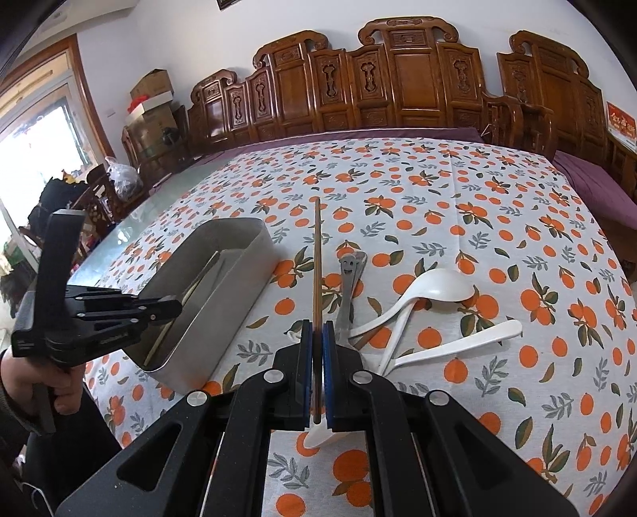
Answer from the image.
<question>The tabletop @ (478, 191) — depth?</question>
<answer>31.7 cm.</answer>
<question>Check which of the surface at (404, 165) and the surface at (351, 462) is farther from the camera.</question>
<answer>The surface at (404, 165).</answer>
<question>From the camera, how far is the surface at (312, 261)?</question>
<answer>28.5 cm.</answer>
<question>Give me the depth of the surface at (361, 158).</question>
<answer>49.5 cm.</answer>
<question>What's the depth of the surface at (247, 112) in this frame?</question>
<answer>137.3 cm.</answer>
<question>Estimate the distance from the camera to the surface at (342, 384).</question>
<answer>7.8 cm.</answer>
